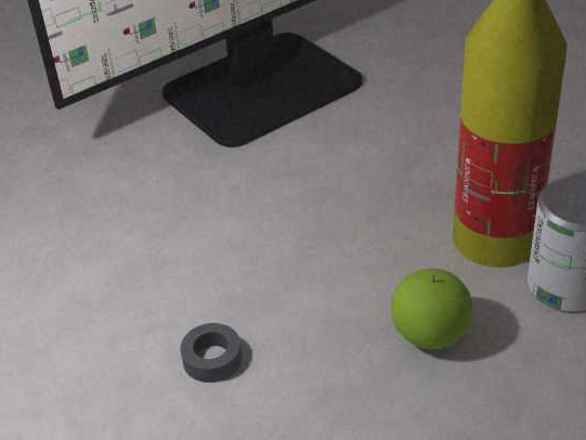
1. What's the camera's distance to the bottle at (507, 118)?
0.845 m
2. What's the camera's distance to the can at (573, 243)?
0.854 m
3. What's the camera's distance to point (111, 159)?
1.134 m
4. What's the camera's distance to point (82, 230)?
1.042 m
